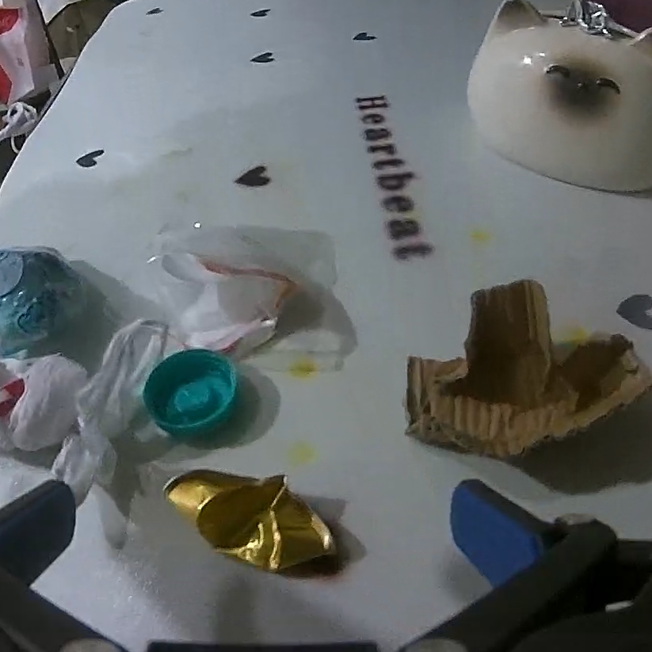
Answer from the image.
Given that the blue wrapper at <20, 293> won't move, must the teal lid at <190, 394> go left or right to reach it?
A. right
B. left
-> B. left
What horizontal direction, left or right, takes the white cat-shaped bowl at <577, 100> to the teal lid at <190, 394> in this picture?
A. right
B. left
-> B. left
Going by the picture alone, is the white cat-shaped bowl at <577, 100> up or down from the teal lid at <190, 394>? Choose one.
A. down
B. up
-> B. up
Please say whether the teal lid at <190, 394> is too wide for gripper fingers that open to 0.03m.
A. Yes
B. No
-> A. Yes
